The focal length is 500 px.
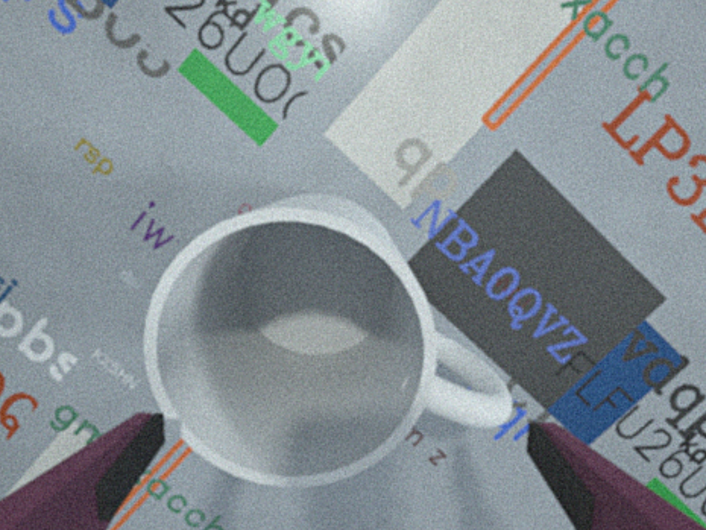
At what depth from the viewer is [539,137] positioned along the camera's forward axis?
0.20m

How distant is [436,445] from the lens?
8.87 inches

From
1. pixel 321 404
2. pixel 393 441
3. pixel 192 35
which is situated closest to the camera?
pixel 393 441

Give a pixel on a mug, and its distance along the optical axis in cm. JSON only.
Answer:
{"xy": [304, 347], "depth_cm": 21.3}

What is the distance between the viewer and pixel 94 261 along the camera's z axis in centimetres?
21.0

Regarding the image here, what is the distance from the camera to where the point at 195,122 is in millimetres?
200

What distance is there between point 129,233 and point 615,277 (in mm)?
204

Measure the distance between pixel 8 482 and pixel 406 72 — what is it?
0.834 feet

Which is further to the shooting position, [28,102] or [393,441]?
[28,102]

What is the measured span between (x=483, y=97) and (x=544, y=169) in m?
0.04

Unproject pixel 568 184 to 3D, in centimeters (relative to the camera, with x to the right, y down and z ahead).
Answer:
(8.7, -3.2, 20.5)

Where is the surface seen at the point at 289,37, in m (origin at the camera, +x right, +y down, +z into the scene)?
(-0.025, -0.088, 0.195)

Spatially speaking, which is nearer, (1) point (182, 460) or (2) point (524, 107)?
(2) point (524, 107)

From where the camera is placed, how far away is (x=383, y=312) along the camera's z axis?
0.21 m

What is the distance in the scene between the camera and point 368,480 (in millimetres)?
228

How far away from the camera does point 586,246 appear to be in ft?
0.69

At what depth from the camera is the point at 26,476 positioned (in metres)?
0.23

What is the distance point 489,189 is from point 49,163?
0.18m
